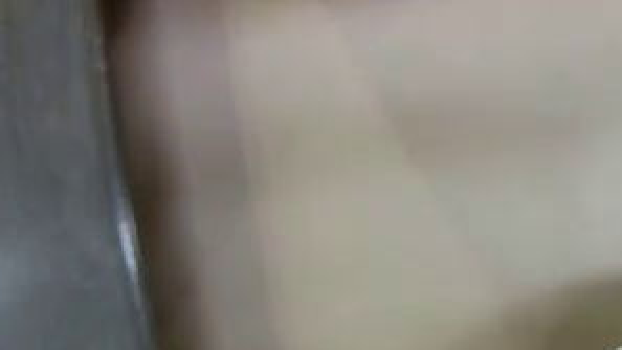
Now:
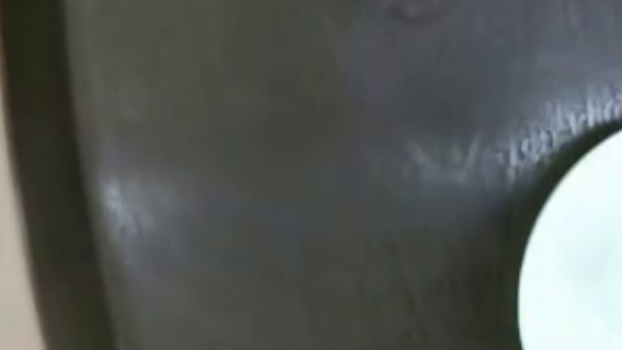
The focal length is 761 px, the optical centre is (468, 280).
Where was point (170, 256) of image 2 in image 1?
out of view
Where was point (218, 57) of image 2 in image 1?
out of view
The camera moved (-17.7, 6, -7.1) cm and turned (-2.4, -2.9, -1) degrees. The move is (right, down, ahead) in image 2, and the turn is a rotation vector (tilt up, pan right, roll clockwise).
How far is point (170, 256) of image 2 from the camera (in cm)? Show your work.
Same point in image 1: out of view, so can't triangulate
Estimated depth ≈ 27.0 cm
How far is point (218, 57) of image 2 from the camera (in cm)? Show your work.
Same point in image 1: out of view, so can't triangulate
Estimated depth ≈ 25.5 cm
